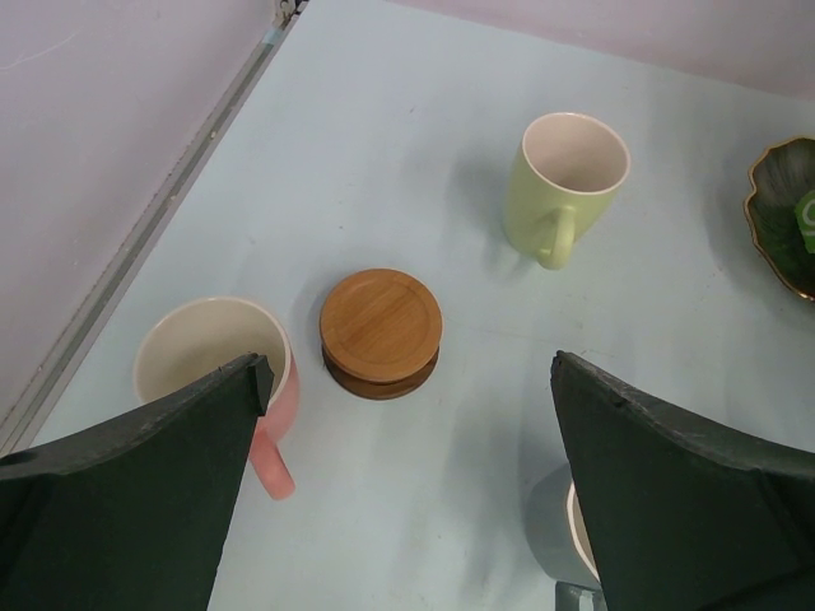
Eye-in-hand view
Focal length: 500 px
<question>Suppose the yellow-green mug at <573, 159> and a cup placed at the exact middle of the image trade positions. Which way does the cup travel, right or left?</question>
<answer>right</answer>
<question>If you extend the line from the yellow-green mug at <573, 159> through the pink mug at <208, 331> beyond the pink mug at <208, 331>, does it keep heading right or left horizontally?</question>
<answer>left</answer>
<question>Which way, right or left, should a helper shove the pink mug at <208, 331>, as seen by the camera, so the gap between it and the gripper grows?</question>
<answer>left</answer>
